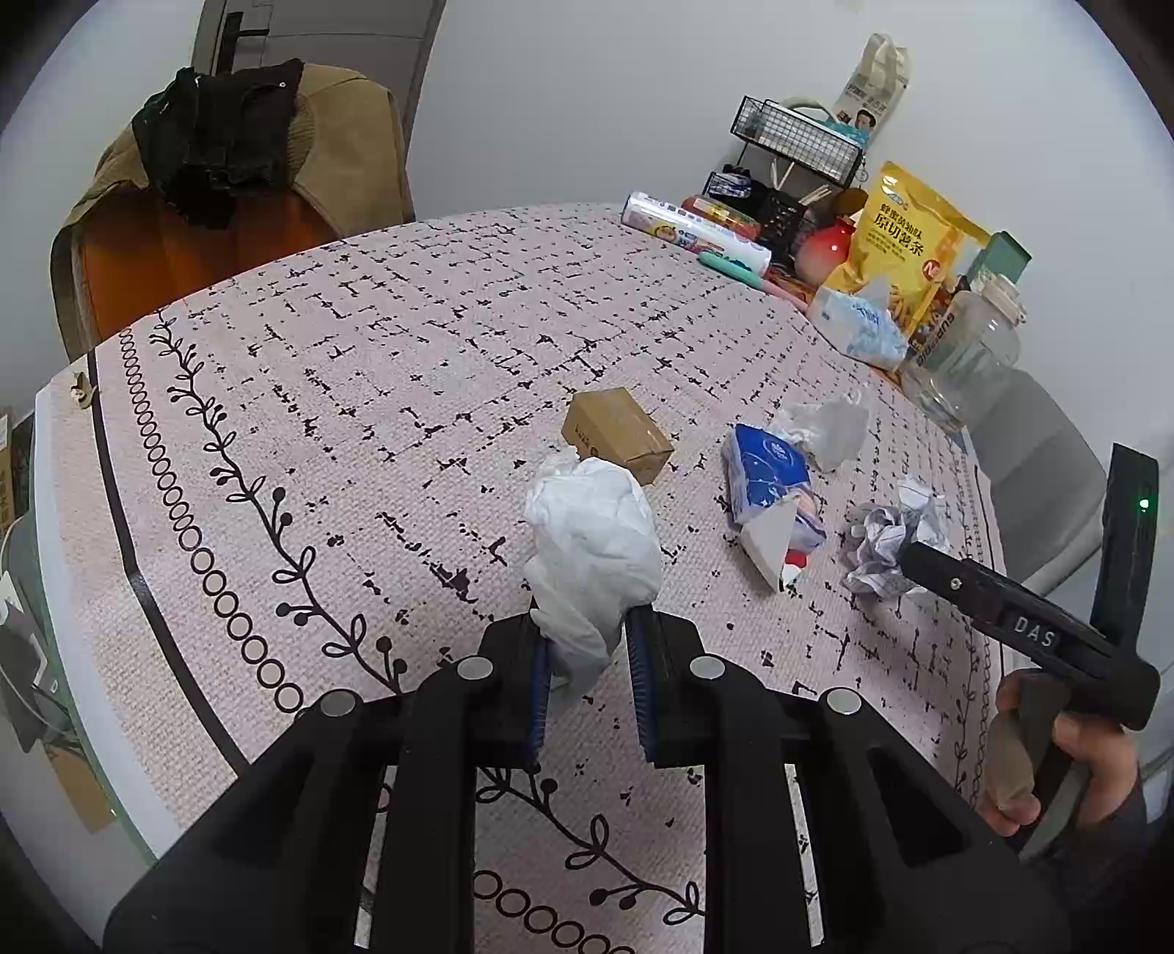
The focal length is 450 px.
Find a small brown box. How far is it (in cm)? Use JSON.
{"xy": [605, 425], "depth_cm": 20.8}
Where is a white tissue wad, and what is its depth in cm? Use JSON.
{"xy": [593, 568], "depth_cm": 10.0}
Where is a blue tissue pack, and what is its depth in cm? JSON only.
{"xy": [764, 468], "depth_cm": 22.7}
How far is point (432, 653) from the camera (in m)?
0.142
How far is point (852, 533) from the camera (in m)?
0.246
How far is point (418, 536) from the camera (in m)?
0.170
